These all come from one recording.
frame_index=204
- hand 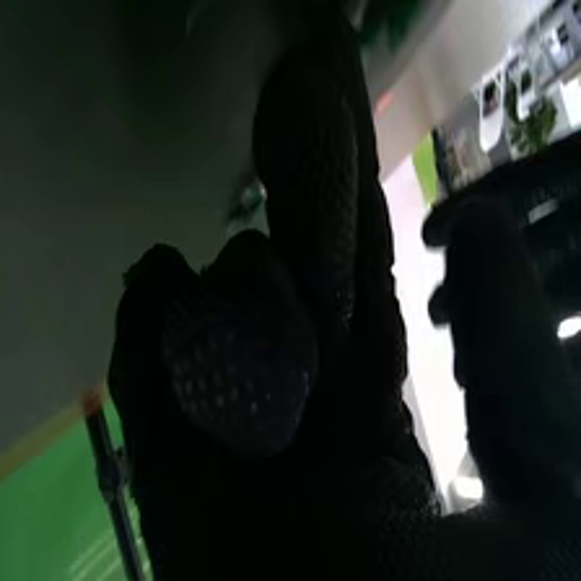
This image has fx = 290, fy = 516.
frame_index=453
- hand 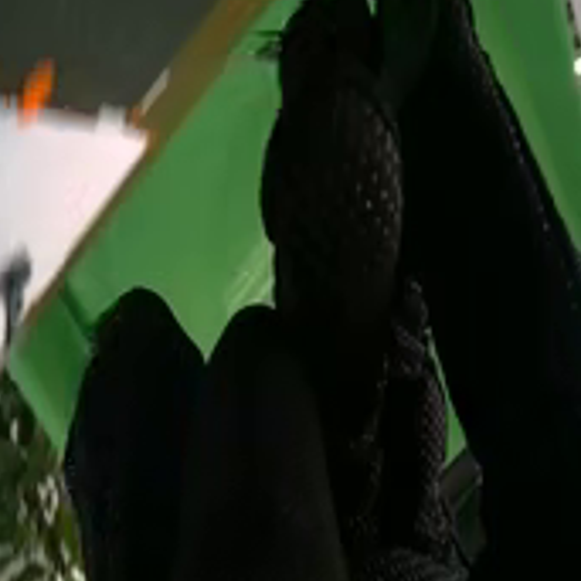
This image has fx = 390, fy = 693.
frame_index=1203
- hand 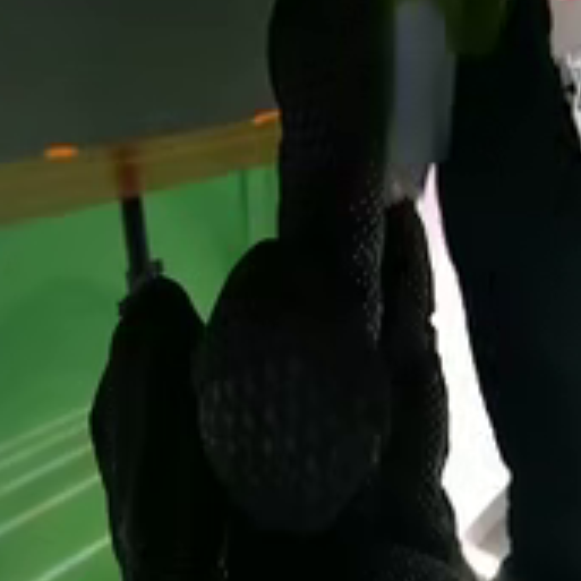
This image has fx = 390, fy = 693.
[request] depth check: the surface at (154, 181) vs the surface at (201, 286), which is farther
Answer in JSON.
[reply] {"answer": "surface at (201, 286)"}
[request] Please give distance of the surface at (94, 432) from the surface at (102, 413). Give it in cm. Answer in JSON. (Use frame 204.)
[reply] {"answer_cm": 1.5}
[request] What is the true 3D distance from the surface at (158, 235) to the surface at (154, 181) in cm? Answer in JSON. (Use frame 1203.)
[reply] {"answer_cm": 86.1}
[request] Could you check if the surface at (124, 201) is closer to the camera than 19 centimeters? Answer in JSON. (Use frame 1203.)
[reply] {"answer": false}
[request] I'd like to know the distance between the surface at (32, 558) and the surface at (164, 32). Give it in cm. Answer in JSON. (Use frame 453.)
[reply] {"answer_cm": 300.6}
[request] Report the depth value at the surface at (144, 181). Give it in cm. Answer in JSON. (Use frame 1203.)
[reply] {"answer_cm": 35.3}
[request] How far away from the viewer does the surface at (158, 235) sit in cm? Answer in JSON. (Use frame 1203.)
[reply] {"answer_cm": 117.6}
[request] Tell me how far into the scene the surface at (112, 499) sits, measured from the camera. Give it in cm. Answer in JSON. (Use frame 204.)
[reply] {"answer_cm": 37.3}
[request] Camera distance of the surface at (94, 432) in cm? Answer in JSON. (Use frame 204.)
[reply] {"answer_cm": 37.6}
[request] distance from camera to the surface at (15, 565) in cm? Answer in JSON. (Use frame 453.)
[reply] {"answer_cm": 248.1}
